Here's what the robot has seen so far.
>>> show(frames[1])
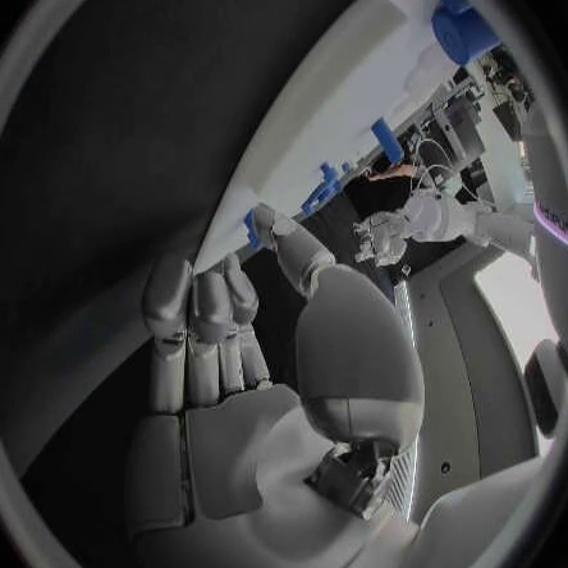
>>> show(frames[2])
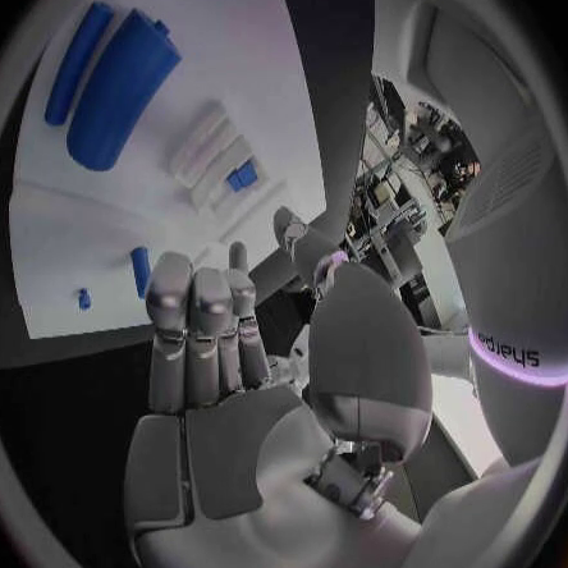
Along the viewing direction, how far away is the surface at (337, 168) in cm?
24.0 centimeters
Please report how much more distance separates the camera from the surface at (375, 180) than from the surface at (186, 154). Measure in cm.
100.8 centimeters
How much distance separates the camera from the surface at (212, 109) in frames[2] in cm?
9.2 centimeters
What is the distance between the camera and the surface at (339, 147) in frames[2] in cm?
20.1 centimeters
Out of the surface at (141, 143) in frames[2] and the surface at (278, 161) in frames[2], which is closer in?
the surface at (141, 143) in frames[2]
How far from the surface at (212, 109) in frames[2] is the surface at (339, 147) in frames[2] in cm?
17.3 centimeters
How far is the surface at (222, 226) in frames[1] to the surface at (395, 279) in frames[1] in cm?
326.5 centimeters
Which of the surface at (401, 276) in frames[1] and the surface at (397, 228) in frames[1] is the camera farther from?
the surface at (401, 276) in frames[1]
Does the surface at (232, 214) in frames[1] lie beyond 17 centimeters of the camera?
no
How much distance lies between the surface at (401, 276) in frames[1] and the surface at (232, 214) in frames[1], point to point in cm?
325.6 centimeters
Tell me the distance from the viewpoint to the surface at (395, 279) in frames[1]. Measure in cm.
268.4 centimeters
